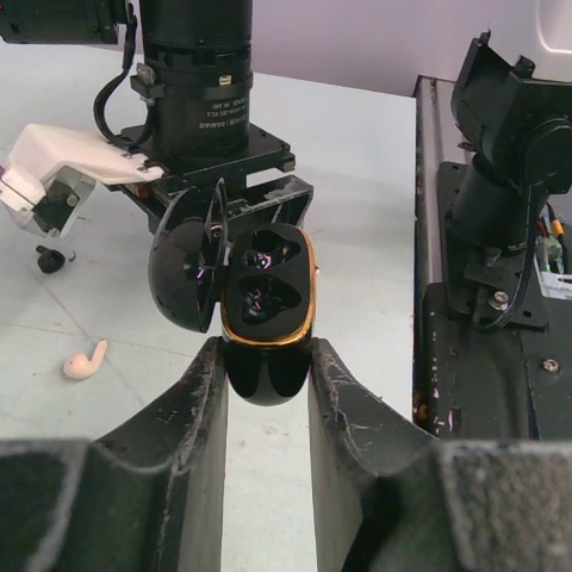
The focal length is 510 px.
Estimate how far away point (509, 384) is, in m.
0.322
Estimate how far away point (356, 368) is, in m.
0.327
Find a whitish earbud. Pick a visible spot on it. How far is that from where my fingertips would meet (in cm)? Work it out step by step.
Where the fingertips would meet: pixel (273, 348), depth ≈ 14.9 cm
Whitish earbud: pixel (80, 368), depth ≈ 30.0 cm
Ahead = object depth - fingertip depth = 30.0 - 14.9 = 15.1 cm
Right of the fingertips ≈ -11.6 cm
Down from the fingertips ≈ 3.0 cm
Straight-line distance = √(ahead² + right² + down²) = √(15.1² + (-11.6)² + 3.0²) = 19.3 cm
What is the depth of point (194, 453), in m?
0.074
